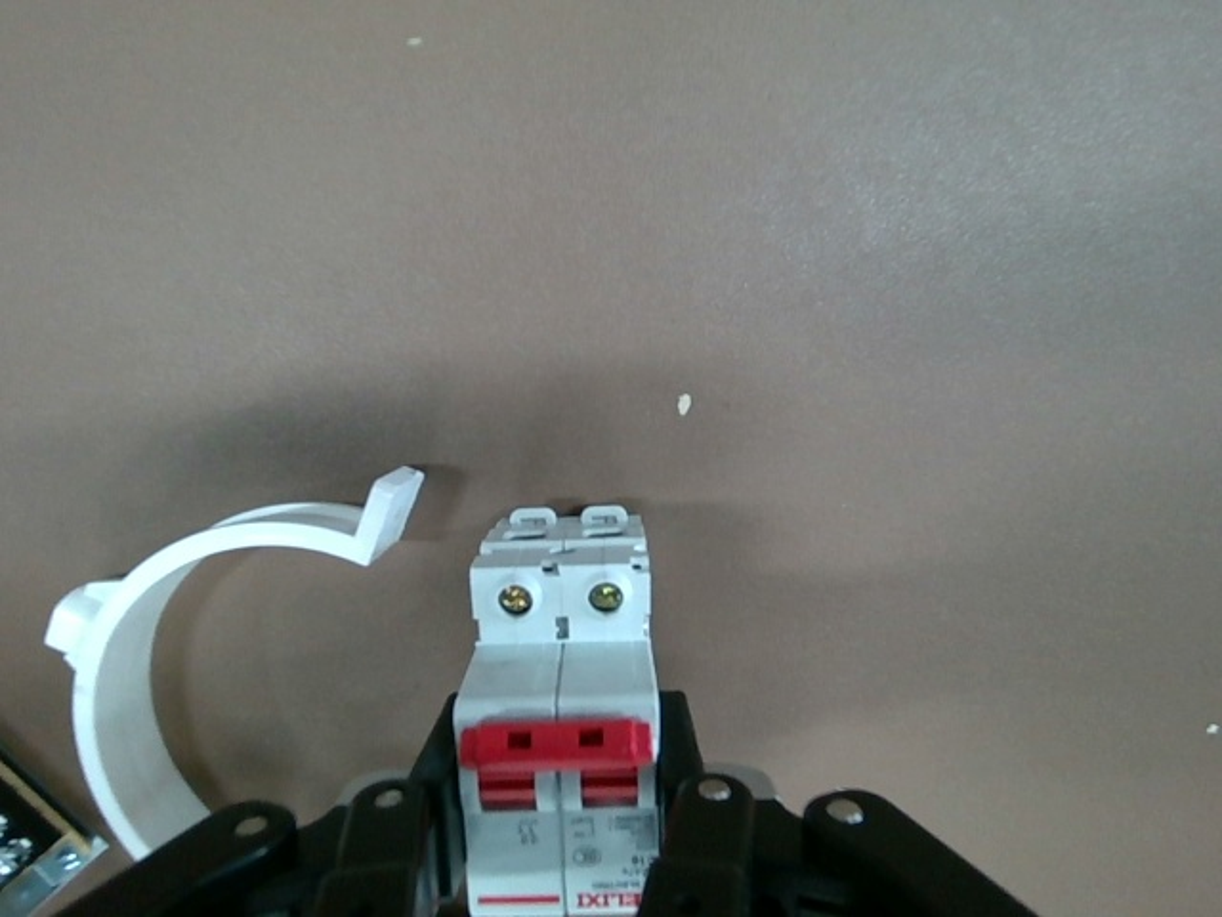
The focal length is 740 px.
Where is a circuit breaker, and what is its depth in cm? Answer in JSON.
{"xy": [560, 726], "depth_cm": 12.7}
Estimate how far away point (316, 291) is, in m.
0.18
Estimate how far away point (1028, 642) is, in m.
0.19
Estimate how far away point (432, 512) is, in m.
0.19
